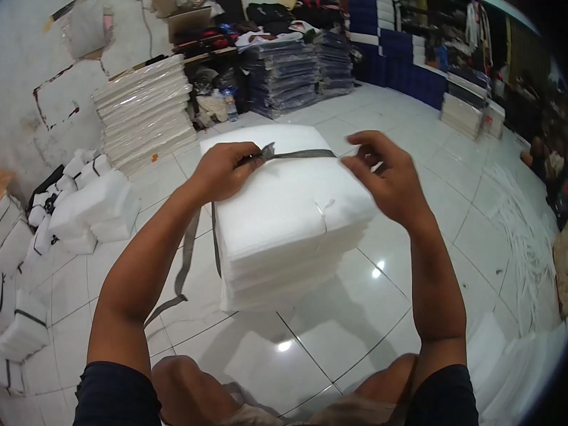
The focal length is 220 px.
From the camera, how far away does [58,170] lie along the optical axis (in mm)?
1202

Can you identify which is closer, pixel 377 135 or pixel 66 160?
pixel 377 135

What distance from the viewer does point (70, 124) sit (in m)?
1.249

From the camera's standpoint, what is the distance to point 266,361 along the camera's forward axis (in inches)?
22.69

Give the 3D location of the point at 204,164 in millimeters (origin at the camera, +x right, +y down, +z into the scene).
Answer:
(-112, -70, 293)

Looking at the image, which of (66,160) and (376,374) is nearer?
(376,374)

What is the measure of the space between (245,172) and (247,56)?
1.895m

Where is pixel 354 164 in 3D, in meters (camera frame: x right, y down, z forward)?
(0.090, -0.061, 0.261)

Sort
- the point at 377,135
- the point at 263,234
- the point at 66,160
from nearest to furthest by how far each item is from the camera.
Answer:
the point at 377,135 < the point at 263,234 < the point at 66,160

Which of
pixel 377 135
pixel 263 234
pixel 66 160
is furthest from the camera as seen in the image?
pixel 66 160

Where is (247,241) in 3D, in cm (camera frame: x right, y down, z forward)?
(-4.7, 3.7, 27.8)

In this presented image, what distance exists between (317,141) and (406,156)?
0.756 ft

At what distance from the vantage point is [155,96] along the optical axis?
1.125 metres

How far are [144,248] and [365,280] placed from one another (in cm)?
74.9

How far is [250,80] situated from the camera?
64.47 inches

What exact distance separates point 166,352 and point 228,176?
28.77 inches

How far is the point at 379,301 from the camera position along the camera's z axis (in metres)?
0.707

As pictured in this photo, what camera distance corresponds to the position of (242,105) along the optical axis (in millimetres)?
1779

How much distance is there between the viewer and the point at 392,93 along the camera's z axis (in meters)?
2.105

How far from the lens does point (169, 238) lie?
268mm

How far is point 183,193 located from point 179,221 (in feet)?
0.129

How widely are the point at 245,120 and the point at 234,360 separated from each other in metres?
1.690

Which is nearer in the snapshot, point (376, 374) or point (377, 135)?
point (377, 135)
